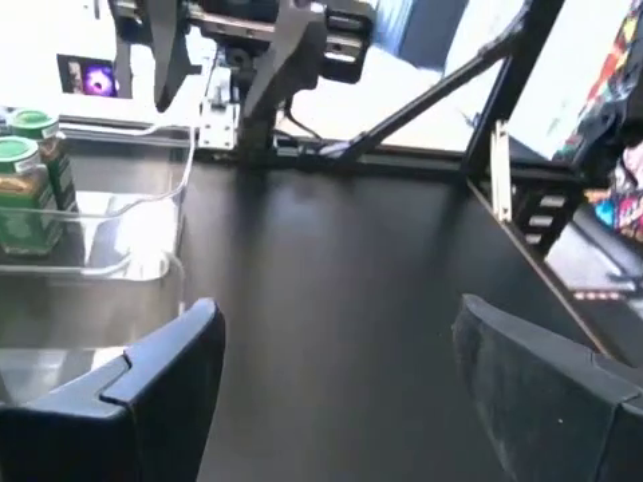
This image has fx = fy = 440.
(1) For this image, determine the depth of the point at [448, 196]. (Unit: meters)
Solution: Close to 0.679 meters.
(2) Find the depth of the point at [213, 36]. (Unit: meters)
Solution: Roughly 0.302 meters from the viewpoint.
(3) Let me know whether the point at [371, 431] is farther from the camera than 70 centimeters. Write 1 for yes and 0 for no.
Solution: 0
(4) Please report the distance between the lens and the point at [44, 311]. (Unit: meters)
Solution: About 0.372 meters from the camera.
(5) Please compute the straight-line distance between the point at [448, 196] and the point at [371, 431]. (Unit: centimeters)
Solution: Close to 42.7 centimeters.
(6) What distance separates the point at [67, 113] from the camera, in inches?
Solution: It's about 25.1 inches away.
